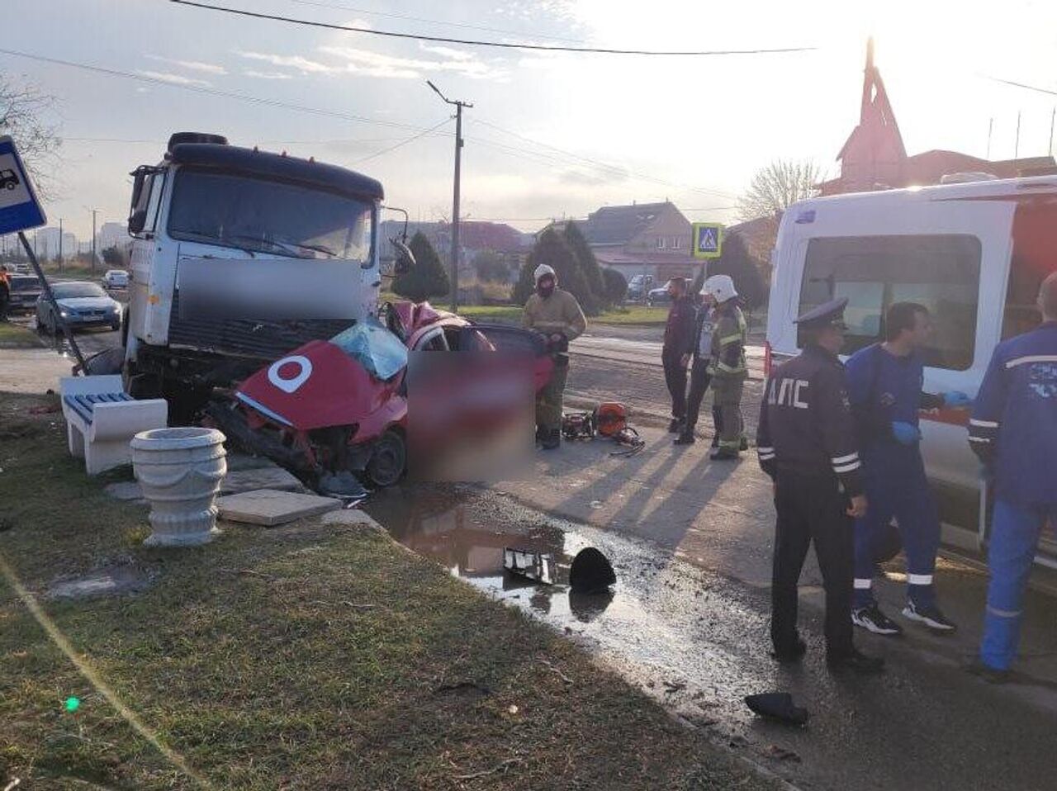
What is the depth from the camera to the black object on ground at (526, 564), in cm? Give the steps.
Edge pixels: (502, 562), (555, 570)
True span parallel to the image plane ≈ 34.2 cm
Span in pixels = sqrt((555 - 502)^2 + (570 - 562)^2) = 54 px
Focal length ≈ 870 px
Depth = focal length * true span / span in pixels = 870 * 34.2 / 54 = 551.0 cm
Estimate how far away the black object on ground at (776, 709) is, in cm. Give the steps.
Edge pixels: (744, 697), (808, 715)
True span parallel to the image plane ≈ 27.8 cm
Span in pixels = sqrt((808 - 744)^2 + (715 - 697)^2) = 66 px
Depth = focal length * true span / span in pixels = 870 * 27.8 / 66 = 366.5 cm
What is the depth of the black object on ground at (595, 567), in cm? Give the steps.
Edge pixels: (568, 575), (616, 575)
True span parallel to the image plane ≈ 28.7 cm
Span in pixels = 616 - 568 = 48 px
Depth = focal length * true span / span in pixels = 870 * 28.7 / 48 = 520.2 cm
